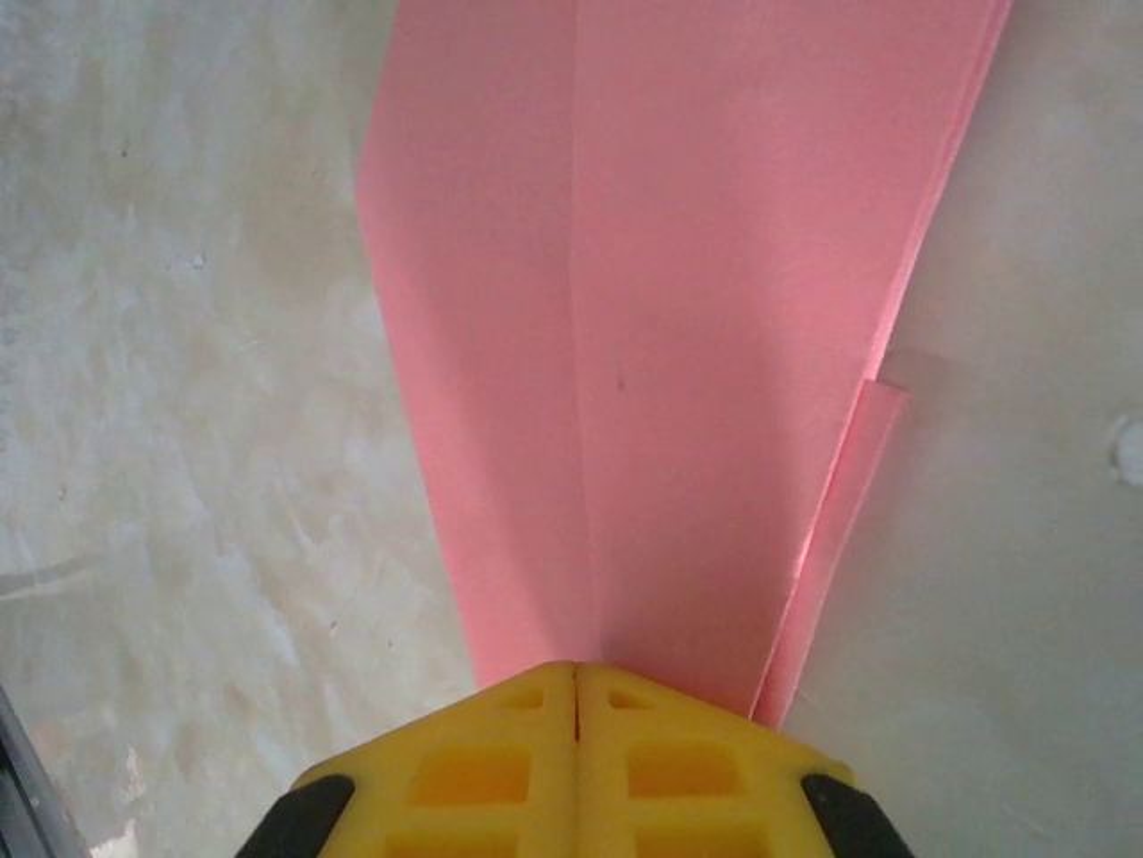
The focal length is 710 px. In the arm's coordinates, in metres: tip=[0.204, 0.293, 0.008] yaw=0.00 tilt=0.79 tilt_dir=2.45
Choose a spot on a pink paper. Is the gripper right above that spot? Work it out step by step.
Pink paper: at (645, 215)
Where the gripper would land: (591, 695)
Offset right in the picture ≈ 0.010 m
Offset up in the picture ≈ 0.063 m
Picture right, in the arm's axes = (cos(yaw), sin(yaw)) = (cos(0.00), sin(0.00)) = (1.000, 0.000)
Picture up, in the arm's axes = (-sin(yaw), cos(yaw)) = (0.000, 1.000)
Move = offset right * picture right + offset up * picture up = 0.010 * (1.000, 0.000) + 0.063 * (0.000, 1.000) = (0.010, 0.063) m
Target = tip + move = (0.204, 0.293) + (0.010, 0.063) = (0.214, 0.356) m
Distance to move = sqrt(0.010^2 + 0.063^2) = 0.064 m
Lined up (within 0.02 m)? 0.064 >= 0.02, so no
